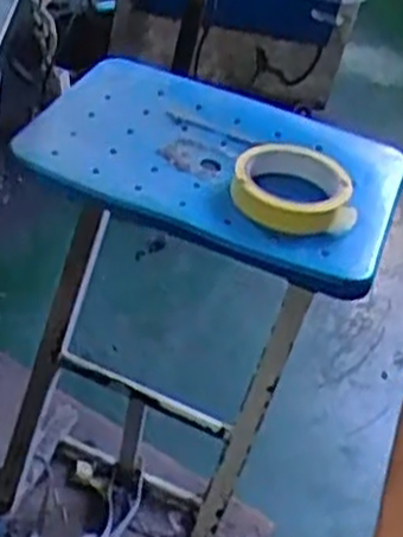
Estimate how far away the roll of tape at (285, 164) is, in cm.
74.6
